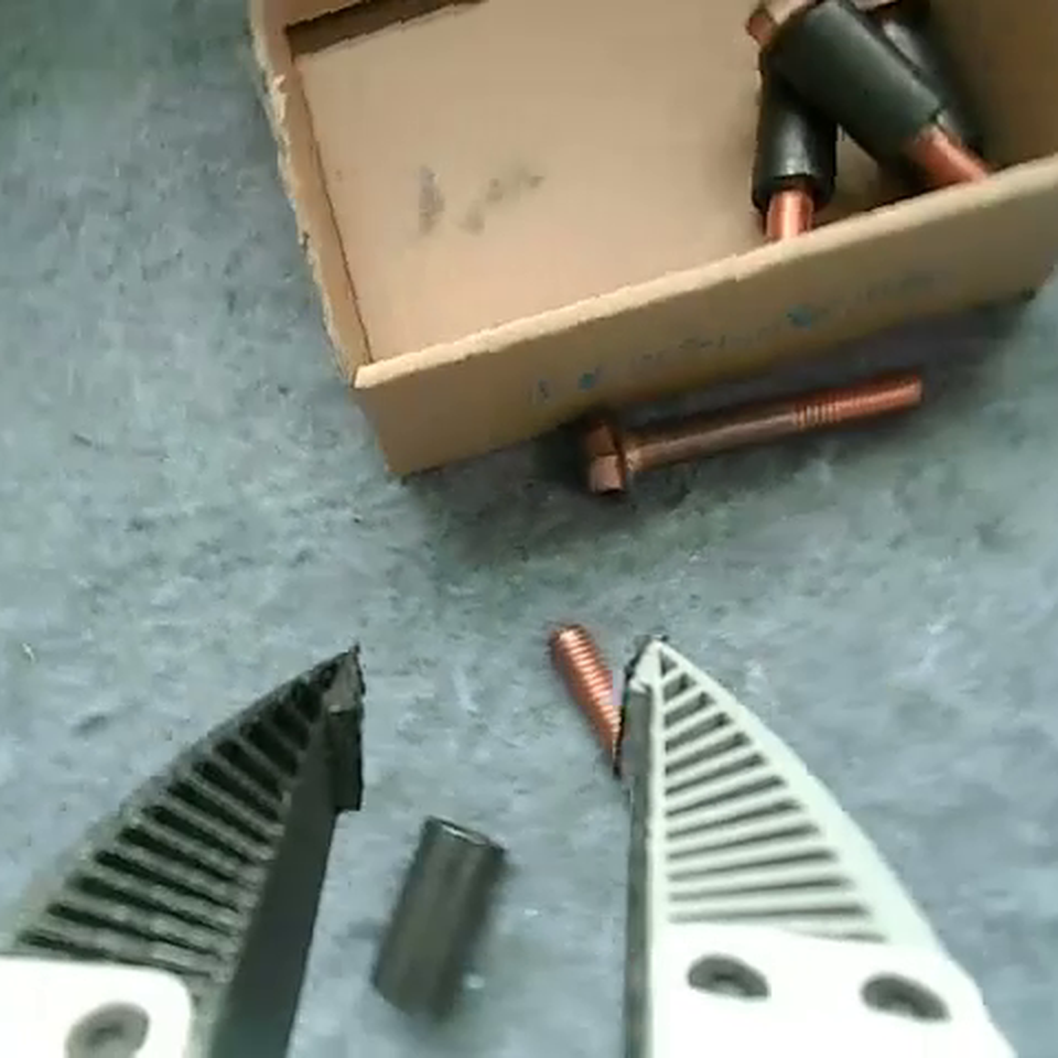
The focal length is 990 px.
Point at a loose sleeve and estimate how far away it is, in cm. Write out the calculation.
Position in the image: (437, 918)
Opposite edges: (405, 1009), (470, 831)
Size in the image = √((470 − 405)² + (1009 − 831)²) = 189 px
Actual size ≈ 3.4 cm
Depth = focal length × actual size ÷ size in the image = 990 × 3.4 ÷ 189 = 17.8 cm
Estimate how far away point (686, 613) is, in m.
0.212
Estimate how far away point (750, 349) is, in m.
0.209
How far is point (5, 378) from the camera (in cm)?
26.0
